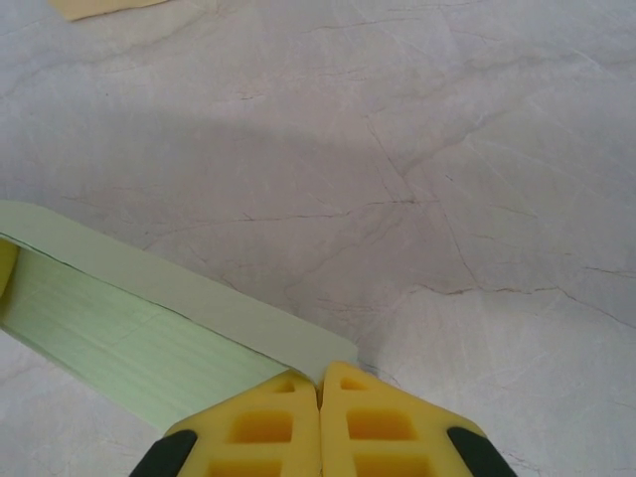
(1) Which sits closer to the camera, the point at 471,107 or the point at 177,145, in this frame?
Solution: the point at 471,107
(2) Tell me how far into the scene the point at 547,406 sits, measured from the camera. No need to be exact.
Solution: roughly 0.18m
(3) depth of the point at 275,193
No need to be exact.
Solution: roughly 0.24m
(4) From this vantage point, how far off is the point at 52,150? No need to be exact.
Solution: roughly 0.29m
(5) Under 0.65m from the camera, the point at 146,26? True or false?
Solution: true
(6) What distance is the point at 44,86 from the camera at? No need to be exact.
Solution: roughly 0.30m
